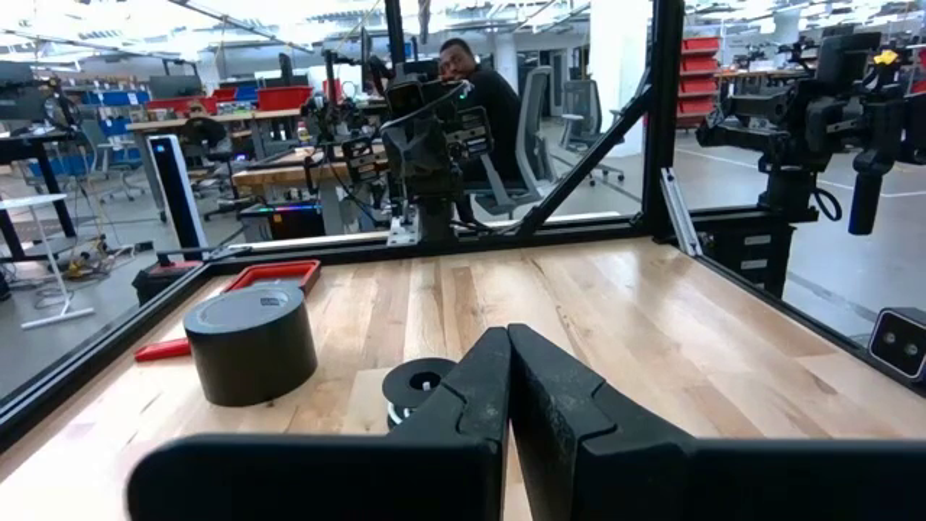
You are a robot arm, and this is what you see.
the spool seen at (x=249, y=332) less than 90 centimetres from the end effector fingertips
yes
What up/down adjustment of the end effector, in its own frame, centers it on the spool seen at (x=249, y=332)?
13.5 centimetres down
